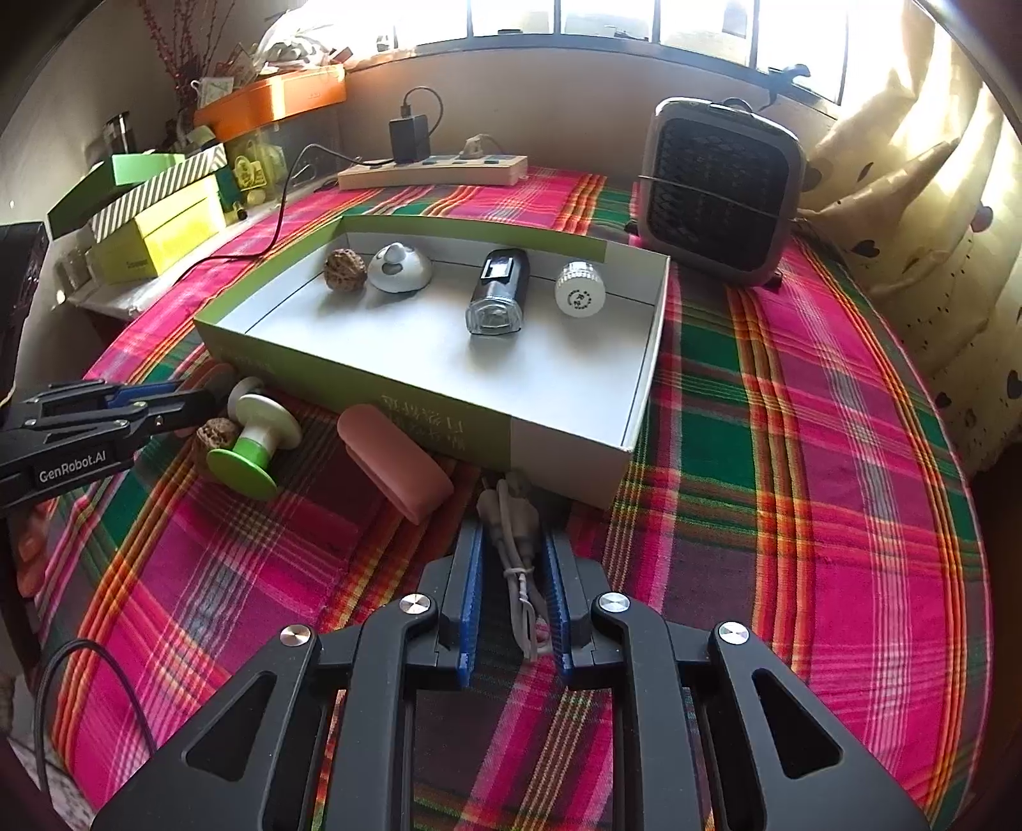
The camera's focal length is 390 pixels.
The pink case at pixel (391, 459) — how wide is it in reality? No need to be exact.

2 centimeters

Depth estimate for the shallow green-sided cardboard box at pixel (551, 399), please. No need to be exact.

17 centimeters

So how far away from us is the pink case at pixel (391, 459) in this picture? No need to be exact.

13 centimeters

